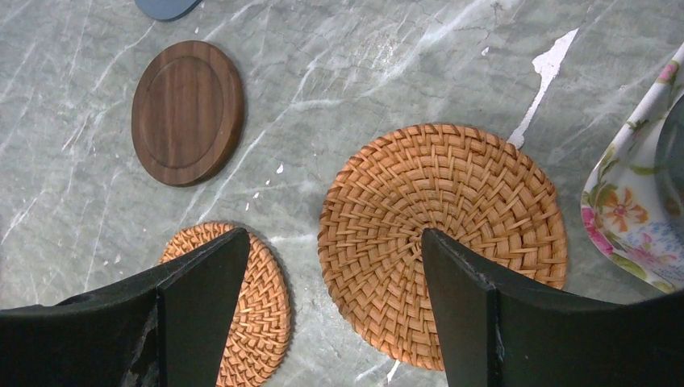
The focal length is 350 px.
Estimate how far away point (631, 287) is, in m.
0.13
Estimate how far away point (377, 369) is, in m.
0.17
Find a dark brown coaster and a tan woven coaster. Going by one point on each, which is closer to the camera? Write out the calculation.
Dark brown coaster: pixel (189, 100), depth ≈ 21.2 cm
Tan woven coaster: pixel (438, 176), depth ≈ 15.2 cm
Depths: 15.2 < 21.2
Closer: tan woven coaster
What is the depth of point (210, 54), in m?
0.21
